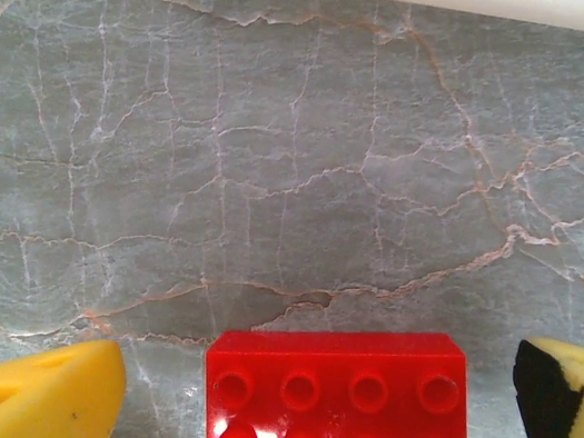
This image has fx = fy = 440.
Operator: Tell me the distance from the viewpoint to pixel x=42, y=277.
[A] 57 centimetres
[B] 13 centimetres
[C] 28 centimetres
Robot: [B] 13 centimetres
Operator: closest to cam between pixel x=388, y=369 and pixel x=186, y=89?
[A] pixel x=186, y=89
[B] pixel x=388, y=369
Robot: [B] pixel x=388, y=369
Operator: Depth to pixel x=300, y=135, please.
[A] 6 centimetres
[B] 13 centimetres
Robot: [B] 13 centimetres
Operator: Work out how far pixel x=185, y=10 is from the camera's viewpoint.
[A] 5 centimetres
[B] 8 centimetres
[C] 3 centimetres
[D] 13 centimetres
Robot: [D] 13 centimetres
